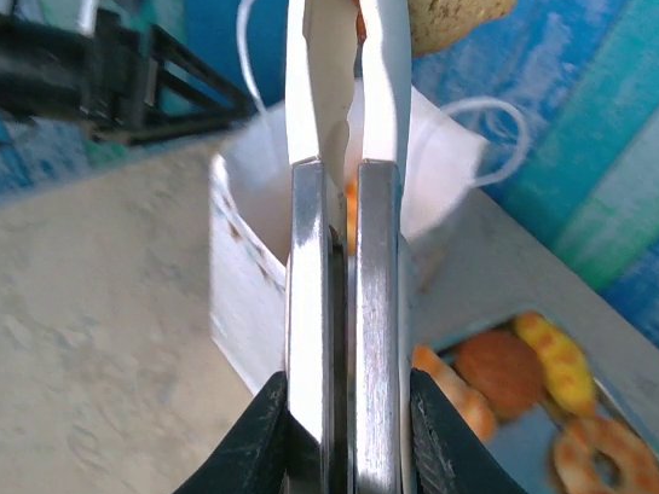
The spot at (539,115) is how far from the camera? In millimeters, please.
Maybe 619 millimeters.
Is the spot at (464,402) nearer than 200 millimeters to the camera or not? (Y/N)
N
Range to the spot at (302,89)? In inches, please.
Maybe 3.9 inches.
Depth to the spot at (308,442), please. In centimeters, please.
Estimated at 8.0 centimeters.
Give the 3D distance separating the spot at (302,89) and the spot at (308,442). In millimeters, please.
Just about 68 millimeters.
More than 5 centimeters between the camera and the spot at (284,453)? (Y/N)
Y
